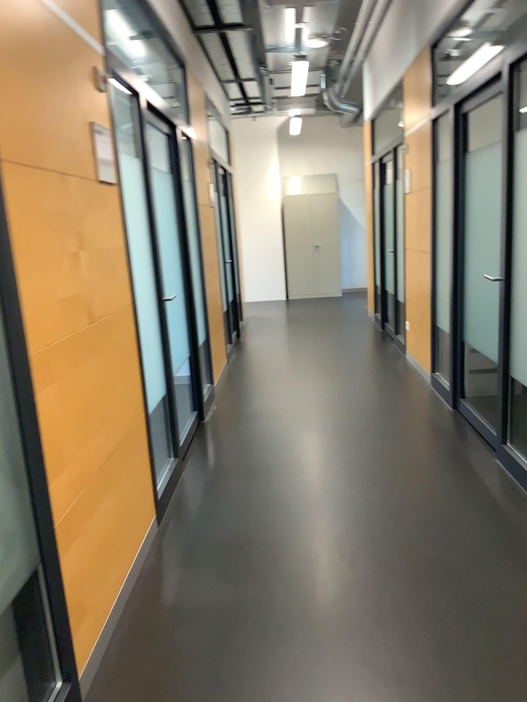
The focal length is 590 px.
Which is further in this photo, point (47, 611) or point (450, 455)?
point (450, 455)

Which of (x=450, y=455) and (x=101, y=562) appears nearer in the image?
(x=101, y=562)

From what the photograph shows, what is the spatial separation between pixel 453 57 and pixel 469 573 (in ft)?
10.4

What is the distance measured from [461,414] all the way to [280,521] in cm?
185

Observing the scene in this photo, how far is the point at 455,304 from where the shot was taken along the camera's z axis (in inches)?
176

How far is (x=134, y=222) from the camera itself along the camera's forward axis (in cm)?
279

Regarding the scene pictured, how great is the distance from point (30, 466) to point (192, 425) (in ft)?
8.35

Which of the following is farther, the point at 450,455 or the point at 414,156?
the point at 414,156

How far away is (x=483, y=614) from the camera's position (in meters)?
2.05

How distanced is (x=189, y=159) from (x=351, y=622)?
341cm

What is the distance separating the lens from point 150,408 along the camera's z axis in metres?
2.80

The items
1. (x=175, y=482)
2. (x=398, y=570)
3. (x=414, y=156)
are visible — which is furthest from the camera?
(x=414, y=156)

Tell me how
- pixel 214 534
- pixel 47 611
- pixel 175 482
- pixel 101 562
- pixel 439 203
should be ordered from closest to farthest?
pixel 47 611
pixel 101 562
pixel 214 534
pixel 175 482
pixel 439 203

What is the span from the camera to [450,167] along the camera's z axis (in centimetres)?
423

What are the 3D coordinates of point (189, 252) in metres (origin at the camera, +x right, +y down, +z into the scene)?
(-0.54, -0.69, 4.20)

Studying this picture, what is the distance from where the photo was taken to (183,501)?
10.0 ft

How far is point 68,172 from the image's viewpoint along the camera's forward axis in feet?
6.31

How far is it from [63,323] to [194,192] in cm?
291

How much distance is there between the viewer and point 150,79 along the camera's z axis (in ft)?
11.2

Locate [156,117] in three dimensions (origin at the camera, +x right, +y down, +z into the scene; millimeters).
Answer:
(-631, -1349, 3424)

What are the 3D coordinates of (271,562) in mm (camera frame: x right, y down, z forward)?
(30, 887, 2439)

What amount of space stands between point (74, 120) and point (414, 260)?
3.50 meters

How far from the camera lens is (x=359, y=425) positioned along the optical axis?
4.02 m
